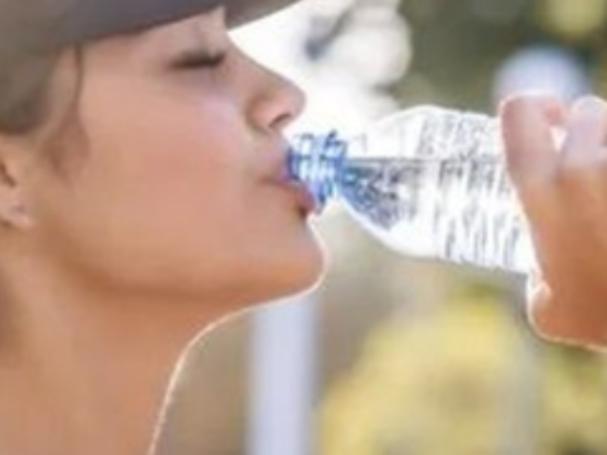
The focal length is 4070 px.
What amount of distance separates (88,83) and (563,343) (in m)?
0.31

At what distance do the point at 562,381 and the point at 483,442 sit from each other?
616 inches

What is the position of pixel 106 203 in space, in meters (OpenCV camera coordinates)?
(-0.11, -0.01, 2.32)

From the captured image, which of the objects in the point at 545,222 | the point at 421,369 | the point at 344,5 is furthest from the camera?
the point at 421,369

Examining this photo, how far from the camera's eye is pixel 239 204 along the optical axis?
231cm

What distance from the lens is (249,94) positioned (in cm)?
233

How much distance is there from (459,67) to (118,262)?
72.6 ft

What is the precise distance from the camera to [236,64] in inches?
92.2

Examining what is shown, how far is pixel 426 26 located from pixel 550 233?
73.1 ft

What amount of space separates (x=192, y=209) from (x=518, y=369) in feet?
86.3

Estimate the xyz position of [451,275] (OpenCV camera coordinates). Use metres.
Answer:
(1.19, 0.39, 32.58)

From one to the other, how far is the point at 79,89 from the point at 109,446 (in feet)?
0.67

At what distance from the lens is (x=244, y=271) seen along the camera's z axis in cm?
231

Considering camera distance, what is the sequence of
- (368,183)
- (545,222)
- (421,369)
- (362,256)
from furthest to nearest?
(362,256), (421,369), (368,183), (545,222)

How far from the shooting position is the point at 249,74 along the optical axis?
2337 mm

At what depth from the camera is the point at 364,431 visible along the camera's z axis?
52.2m

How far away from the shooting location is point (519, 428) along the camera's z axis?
27.9 m

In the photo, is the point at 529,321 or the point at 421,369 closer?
the point at 529,321

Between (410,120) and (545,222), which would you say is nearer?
(545,222)

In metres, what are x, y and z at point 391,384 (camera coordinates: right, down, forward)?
(1.12, 2.01, 51.97)

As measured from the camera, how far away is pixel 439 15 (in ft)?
80.3

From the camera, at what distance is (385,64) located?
2470 cm

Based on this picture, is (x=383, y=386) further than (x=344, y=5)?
Yes
